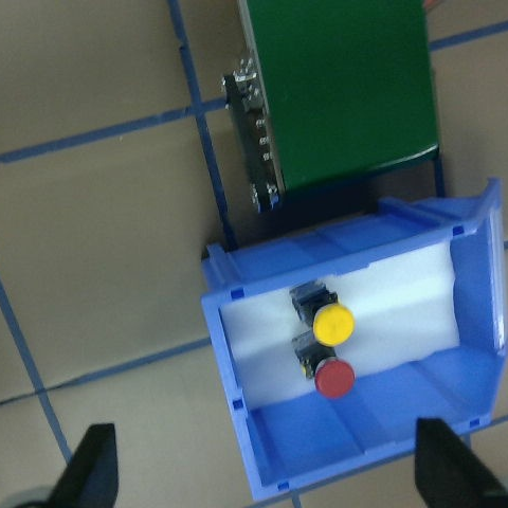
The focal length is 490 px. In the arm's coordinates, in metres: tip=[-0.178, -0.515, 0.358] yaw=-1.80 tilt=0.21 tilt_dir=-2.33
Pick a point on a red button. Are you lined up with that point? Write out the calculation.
Red button: pixel (336, 376)
Spot straight below the gripper: (173, 237)
Gap right in the image ≈ 0.150 m
Gap up in the image ≈ -0.137 m
Image right, in the arm's axes = (cos(yaw), sin(yaw)) = (cos(-1.80), sin(-1.80)) = (-0.227, -0.974)
Image up, in the arm's axes = (-sin(yaw), cos(yaw)) = (0.974, -0.227)
Move = gap right * image right + gap up * image up = 0.150 * (-0.227, -0.974) + (-0.137) * (0.974, -0.227) = (-0.167, -0.115) m
New position = tip + move = (-0.178, -0.515) + (-0.167, -0.115) = (-0.345, -0.630) m
Length of the move = sqrt((-0.167)^2 + (-0.115)^2) = 0.203 m
Lined up (within 0.02 m)? 0.203 >= 0.02, so no
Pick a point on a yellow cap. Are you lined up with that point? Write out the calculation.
Yellow cap: pixel (333, 322)
Spot straight below the gripper: (173, 237)
Gap right in the image ≈ 0.144 m
Gap up in the image ≈ -0.077 m
Image right, in the arm's axes = (cos(yaw), sin(yaw)) = (cos(-1.80), sin(-1.80)) = (-0.227, -0.974)
Image up, in the arm's axes = (-sin(yaw), cos(yaw)) = (0.974, -0.227)
Move = gap right * image right + gap up * image up = 0.144 * (-0.227, -0.974) + (-0.077) * (0.974, -0.227) = (-0.108, -0.123) m
New position = tip + move = (-0.178, -0.515) + (-0.108, -0.123) = (-0.286, -0.638) m
Length of the move = sqrt((-0.108)^2 + (-0.123)^2) = 0.164 m
Lined up (within 0.02 m)? 0.164 >= 0.02, so no
